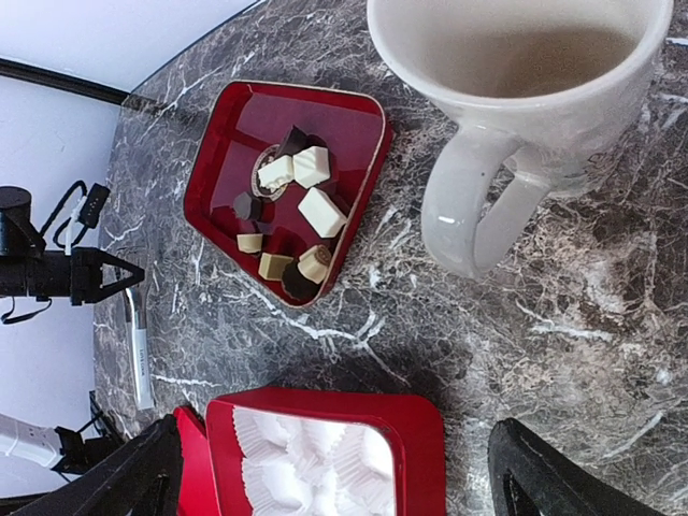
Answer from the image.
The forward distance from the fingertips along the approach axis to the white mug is 8.9 cm.
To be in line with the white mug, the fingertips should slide 11.3 cm to the right.
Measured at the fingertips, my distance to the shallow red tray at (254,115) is 34.2 cm.
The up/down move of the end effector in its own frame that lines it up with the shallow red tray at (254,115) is 6.7 cm up.
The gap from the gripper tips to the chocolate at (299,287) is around 17.9 cm.
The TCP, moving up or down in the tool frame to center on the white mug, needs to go 12.1 cm up.
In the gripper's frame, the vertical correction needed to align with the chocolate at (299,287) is 4.7 cm down.
